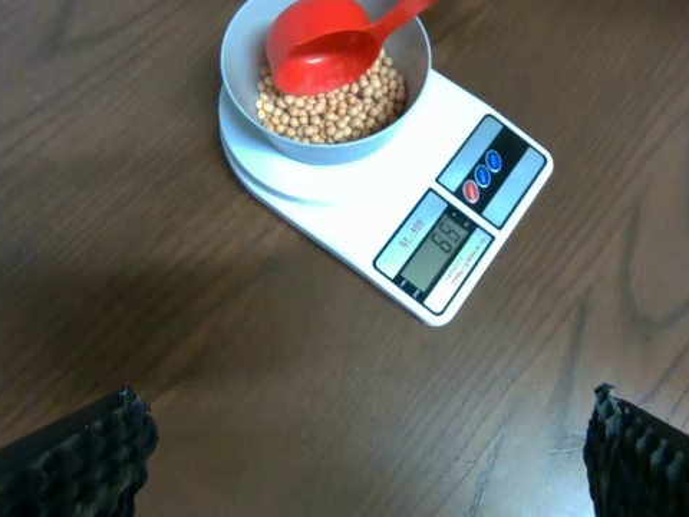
| direct distance the surface at x=96, y=361–the surface at x=516, y=237 | 290 millimeters. |
| the surface at x=96, y=361 depth estimate | 303 millimeters. |
| the surface at x=640, y=441 distance from lens | 78 millimeters. |
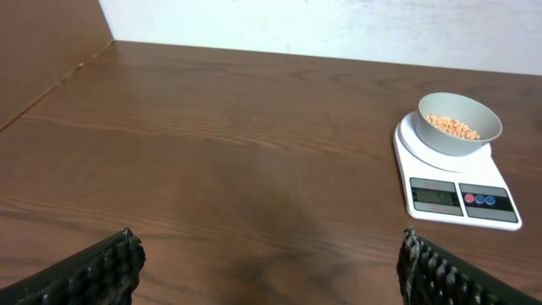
| direct distance the surface at x=368, y=274–the surface at x=406, y=63 | 572 millimeters. |
| the surface at x=368, y=274 depth estimate | 340 millimeters. |
| the surface at x=140, y=24 distance from lens | 730 millimeters. |
